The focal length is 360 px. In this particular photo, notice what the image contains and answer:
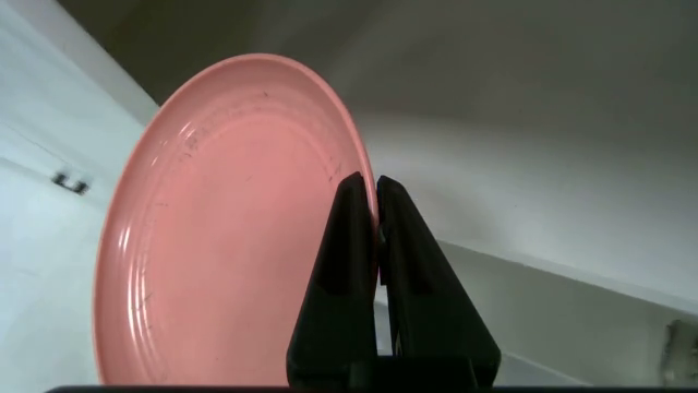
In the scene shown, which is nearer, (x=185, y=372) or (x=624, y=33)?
(x=185, y=372)

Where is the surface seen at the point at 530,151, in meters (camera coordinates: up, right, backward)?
(0.028, 0.109, -0.207)

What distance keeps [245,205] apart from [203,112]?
0.176 ft

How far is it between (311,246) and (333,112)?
5.3 centimetres

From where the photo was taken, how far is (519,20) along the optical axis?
0.265 metres

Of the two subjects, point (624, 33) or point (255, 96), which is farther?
point (624, 33)

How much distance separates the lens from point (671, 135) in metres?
0.187

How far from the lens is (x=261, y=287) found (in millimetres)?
153

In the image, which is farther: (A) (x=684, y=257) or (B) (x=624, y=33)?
(B) (x=624, y=33)

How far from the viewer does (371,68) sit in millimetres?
289

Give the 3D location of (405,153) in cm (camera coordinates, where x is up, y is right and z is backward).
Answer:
(3.0, 3.9, -23.6)

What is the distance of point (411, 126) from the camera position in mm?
245

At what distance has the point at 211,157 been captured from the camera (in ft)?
0.580

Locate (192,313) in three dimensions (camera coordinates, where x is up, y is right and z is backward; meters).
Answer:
(-0.056, -0.075, -0.170)

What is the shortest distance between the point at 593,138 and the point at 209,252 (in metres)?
0.219

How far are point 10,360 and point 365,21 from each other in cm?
108.4

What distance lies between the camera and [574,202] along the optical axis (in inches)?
7.30

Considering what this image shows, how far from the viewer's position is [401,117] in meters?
0.252

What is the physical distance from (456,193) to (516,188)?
3.3 centimetres

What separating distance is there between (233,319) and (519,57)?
24.8 cm

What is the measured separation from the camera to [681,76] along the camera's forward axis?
202mm
